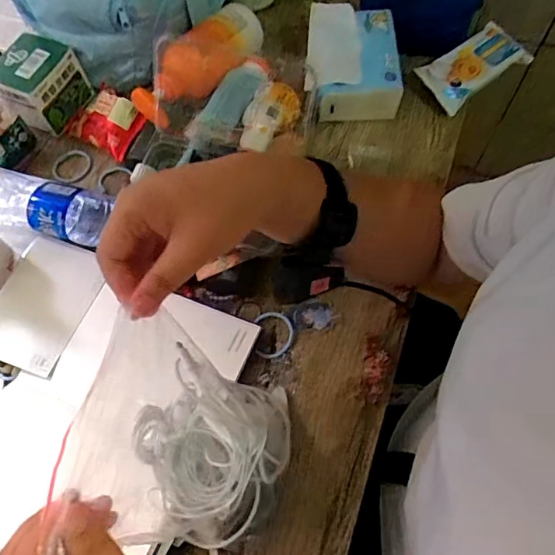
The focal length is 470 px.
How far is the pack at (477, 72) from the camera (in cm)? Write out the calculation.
Opposite edges: (435, 99), (517, 42)
Physical size ≈ 13.1 cm
Apparent size = √((517 − 435)² + (99 − 42)²) = 100 px
Depth = focal length × physical size ÷ apparent size = 470 × 13.1 ÷ 100 = 61.6 cm
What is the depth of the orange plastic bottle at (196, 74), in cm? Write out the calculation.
Opposite edges: (134, 106), (255, 13)
Physical size ≈ 18.8 cm
Apparent size = √((255 − 134)² + (106 − 13)²) = 153 px
Depth = focal length × physical size ÷ apparent size = 470 × 18.8 ÷ 153 = 57.8 cm
